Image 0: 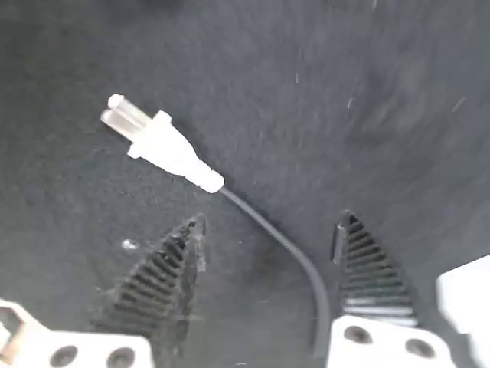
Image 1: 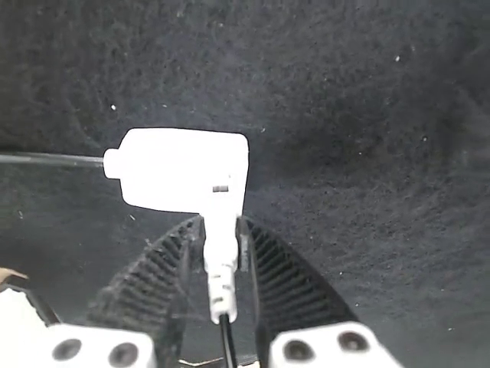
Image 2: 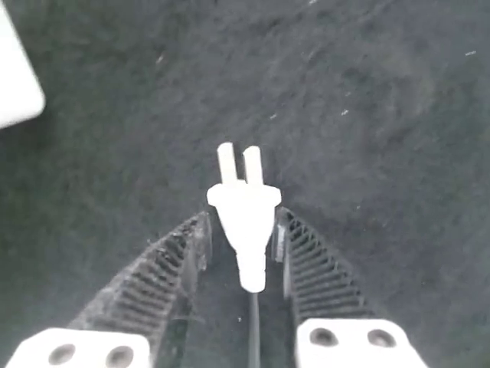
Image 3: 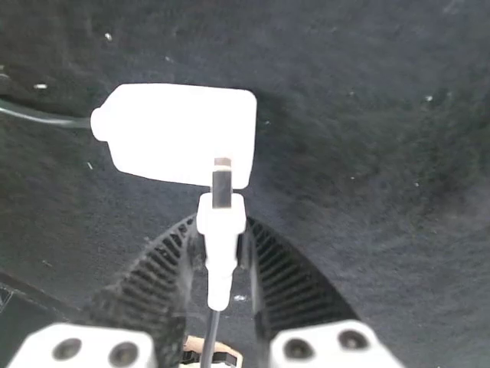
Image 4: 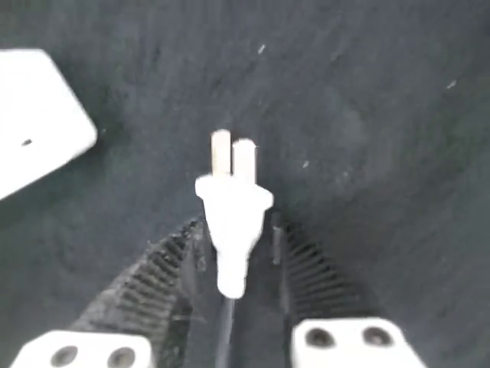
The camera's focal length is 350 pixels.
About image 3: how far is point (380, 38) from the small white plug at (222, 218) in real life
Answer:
approximately 0.071 m
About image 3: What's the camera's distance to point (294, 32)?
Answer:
approximately 0.101 m
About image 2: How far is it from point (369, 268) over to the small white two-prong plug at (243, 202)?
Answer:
approximately 0.057 m
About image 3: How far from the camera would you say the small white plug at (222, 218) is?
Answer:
approximately 0.113 m
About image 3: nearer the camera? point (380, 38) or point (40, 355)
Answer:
point (40, 355)
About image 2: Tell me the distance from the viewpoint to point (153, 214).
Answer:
approximately 0.125 m
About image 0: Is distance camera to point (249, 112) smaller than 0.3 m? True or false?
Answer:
true
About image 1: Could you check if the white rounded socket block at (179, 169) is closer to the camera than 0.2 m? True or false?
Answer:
true
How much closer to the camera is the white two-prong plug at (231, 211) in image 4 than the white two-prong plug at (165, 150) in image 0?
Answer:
0.035 m
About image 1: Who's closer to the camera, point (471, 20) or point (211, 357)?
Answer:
point (471, 20)
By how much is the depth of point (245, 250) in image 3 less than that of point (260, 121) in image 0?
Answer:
0.027 m
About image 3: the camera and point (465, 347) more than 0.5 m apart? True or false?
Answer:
false
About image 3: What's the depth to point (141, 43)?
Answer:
approximately 0.108 m
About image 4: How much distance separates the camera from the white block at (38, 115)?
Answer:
approximately 0.091 m
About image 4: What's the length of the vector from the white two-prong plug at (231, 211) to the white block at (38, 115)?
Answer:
approximately 0.059 m
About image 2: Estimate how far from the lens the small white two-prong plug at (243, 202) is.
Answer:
approximately 0.117 m
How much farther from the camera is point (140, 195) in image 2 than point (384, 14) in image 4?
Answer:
0.026 m
